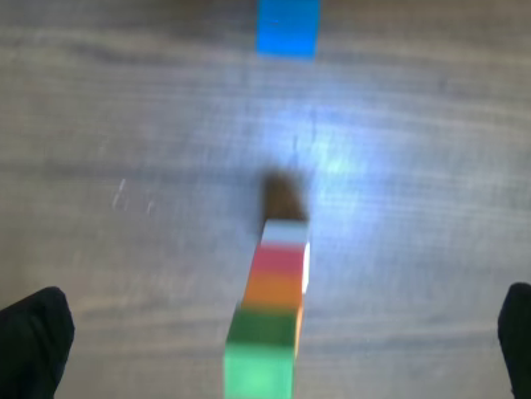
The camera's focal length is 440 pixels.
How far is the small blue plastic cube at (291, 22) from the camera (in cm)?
19.4
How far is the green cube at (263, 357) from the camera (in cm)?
16.4
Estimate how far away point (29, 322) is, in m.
0.080
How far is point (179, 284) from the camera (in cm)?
27.2
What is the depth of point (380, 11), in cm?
20.9
